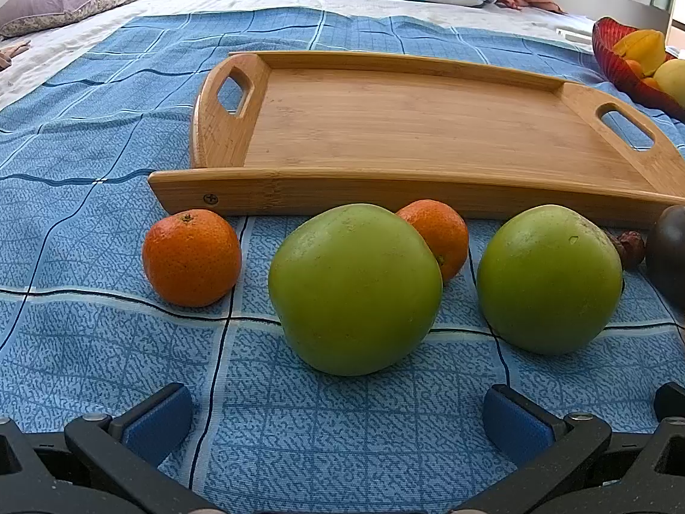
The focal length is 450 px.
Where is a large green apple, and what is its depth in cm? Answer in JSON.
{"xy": [354, 281], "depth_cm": 13.1}
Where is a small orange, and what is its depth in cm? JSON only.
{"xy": [190, 252], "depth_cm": 16.3}
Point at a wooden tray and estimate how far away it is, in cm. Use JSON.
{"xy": [324, 129], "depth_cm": 29.6}
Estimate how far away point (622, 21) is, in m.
1.39
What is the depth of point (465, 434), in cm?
13.9
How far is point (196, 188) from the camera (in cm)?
21.2
